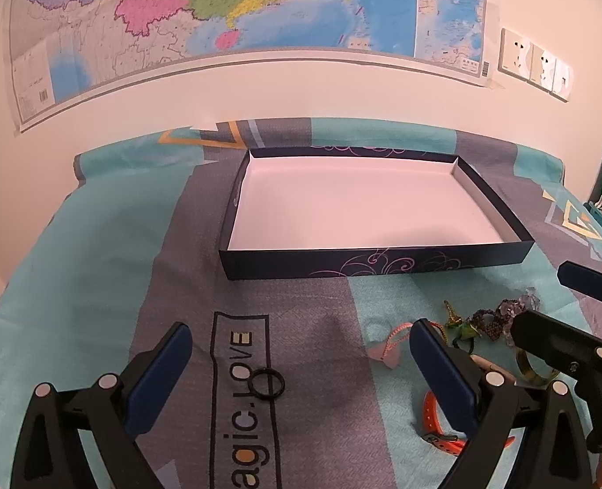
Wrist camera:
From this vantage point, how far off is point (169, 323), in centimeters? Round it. Around 18 cm.
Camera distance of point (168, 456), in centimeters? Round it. Somewhere near 11 cm.
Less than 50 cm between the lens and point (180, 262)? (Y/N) Y.
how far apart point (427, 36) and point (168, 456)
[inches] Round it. Best guess: 22 in.
